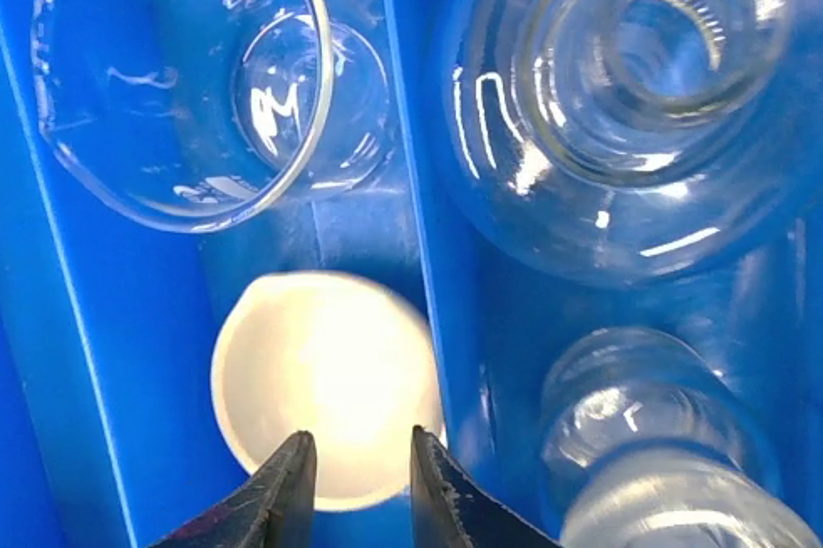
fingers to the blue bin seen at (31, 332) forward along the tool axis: 7.0 cm
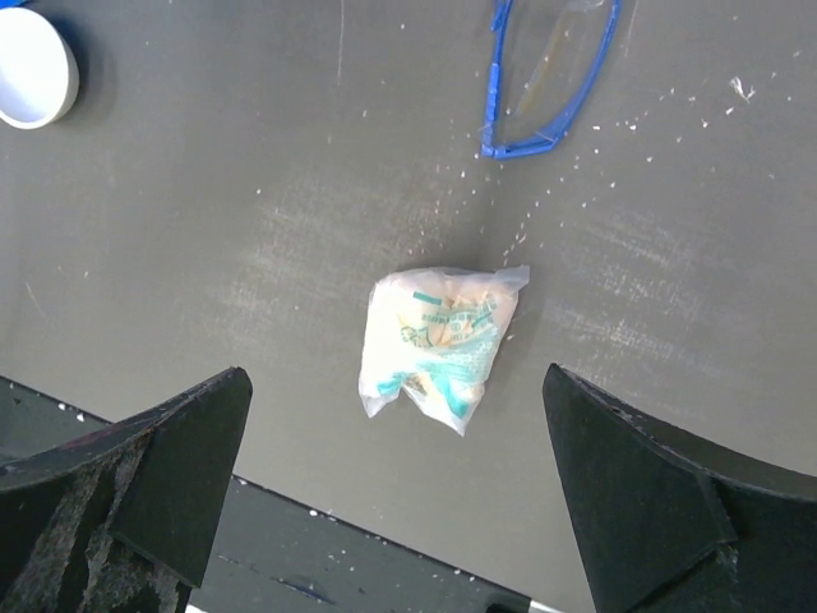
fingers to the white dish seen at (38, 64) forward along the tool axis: 21.9 cm
